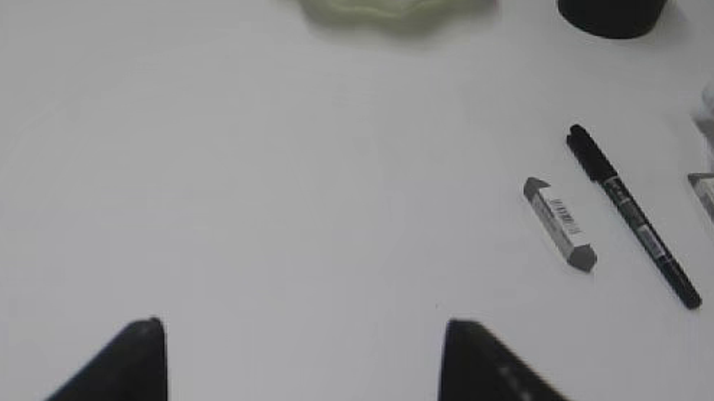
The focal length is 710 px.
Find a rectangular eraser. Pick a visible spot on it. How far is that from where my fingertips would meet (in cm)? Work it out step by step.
Where the fingertips would meet: at (301, 390), depth ≈ 12.0 cm
Rectangular eraser: at (566, 234), depth ≈ 41.3 cm
Forward = object depth - fingertip depth = 41.3 - 12.0 = 29.3 cm
Right of the fingertips ≈ 16.0 cm
Down from the fingertips ≈ -0.4 cm
Total distance = sqrt(forward^2 + right^2 + down^2) = sqrt(29.3^2 + 16.0^2 + (-0.4)^2) = 33.4 cm
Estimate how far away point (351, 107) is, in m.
0.50
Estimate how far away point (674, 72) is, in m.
0.53
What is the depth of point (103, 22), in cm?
56.0
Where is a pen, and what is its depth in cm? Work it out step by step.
Location: (595, 163)
Opposite edges: (570, 129), (699, 305)
Apparent span = sqrt((699 - 570)^2 + (305 - 129)^2) = 218 px
True span ≈ 13.6 cm
Distance from the camera = focal length * true span / apparent span = 710 * 13.6 / 218 = 44.3 cm
